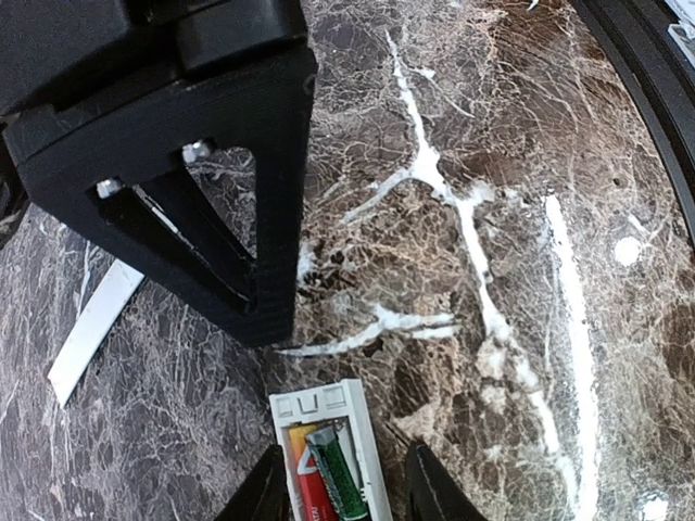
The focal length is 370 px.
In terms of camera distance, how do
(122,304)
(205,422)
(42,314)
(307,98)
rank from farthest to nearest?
1. (42,314)
2. (122,304)
3. (205,422)
4. (307,98)

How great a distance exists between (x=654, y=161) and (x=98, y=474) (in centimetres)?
32.8

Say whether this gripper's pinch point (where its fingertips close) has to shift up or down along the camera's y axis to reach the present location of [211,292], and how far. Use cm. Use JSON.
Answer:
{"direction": "up", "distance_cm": 4.6}

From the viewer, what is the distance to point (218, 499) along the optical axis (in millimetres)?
136

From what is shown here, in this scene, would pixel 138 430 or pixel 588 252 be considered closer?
pixel 588 252

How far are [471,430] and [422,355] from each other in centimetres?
3.3

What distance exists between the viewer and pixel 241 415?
5.74 inches

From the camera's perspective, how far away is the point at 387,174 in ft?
0.520

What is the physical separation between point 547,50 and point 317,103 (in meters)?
0.128

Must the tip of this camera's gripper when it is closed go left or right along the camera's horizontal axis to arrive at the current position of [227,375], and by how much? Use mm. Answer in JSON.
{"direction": "left", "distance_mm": 51}

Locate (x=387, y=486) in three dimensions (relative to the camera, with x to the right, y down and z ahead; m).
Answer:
(0.017, 0.080, 0.116)

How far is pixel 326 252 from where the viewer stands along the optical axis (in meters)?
0.156

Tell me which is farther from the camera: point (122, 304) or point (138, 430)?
point (122, 304)

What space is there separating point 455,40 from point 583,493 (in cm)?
21.8

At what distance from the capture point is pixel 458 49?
16.9 cm

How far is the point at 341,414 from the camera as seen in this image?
0.112m

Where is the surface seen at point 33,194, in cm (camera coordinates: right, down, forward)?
(-6.5, -1.4, 6.0)

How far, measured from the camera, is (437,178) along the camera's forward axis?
15.1 cm

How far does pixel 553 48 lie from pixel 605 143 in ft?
0.211

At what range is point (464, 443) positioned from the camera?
11.7 cm

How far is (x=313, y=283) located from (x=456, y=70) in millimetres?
128

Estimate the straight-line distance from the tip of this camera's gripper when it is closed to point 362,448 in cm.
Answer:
1.6

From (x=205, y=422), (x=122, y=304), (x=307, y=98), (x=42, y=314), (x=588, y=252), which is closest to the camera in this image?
(x=307, y=98)

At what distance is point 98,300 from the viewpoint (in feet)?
0.627

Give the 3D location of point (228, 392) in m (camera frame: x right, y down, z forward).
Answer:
(-0.048, 0.057, 0.151)

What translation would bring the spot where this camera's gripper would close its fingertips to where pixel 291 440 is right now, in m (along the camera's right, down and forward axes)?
(-0.018, 0.006, 0.024)

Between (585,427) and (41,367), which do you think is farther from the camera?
(41,367)
